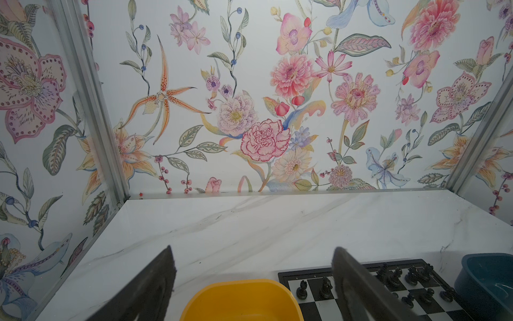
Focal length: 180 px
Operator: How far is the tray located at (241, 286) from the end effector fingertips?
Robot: ~23 centimeters.
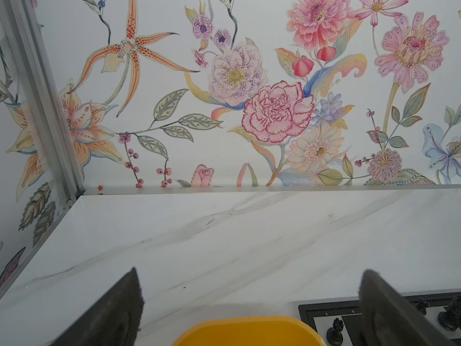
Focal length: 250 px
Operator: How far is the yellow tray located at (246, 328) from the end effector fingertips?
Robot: ~20 centimeters.
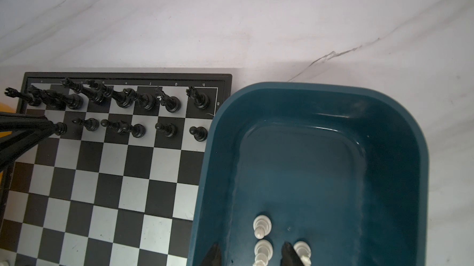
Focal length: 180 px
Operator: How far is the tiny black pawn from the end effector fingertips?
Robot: ~29 centimeters.
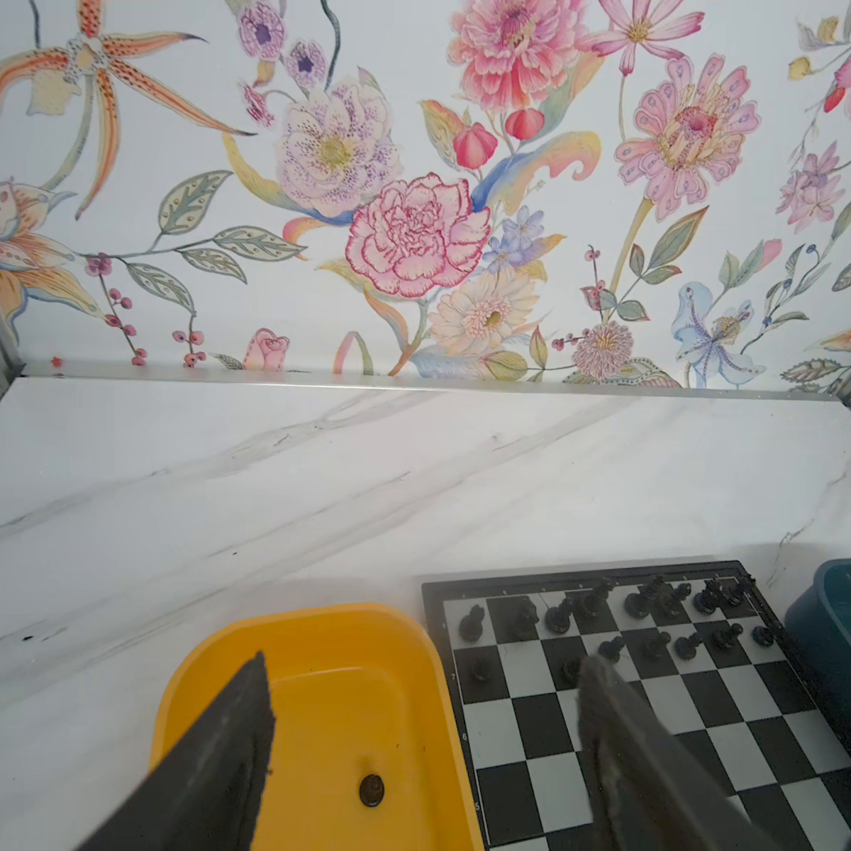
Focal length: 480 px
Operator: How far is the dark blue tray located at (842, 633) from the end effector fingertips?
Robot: ~44 centimeters.
